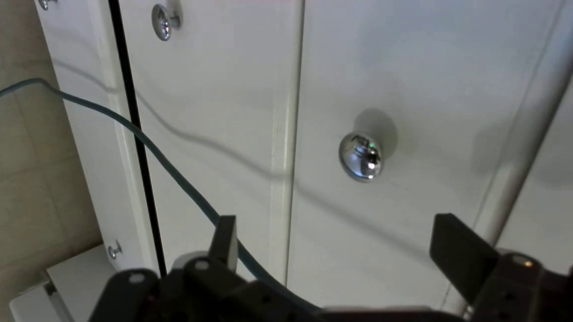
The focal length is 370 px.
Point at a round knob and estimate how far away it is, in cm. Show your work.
Position in the image: (360, 157)
Opposite edges: (360, 133), (360, 180)
Apparent size = 180 - 133 = 47 px
Actual size ~ 2.9 cm
Distance from the camera = focal length * actual size / apparent size = 370 * 2.9 / 47 = 22.8 cm
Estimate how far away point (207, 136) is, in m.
0.364
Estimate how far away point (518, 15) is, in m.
0.154
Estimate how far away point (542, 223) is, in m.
0.172
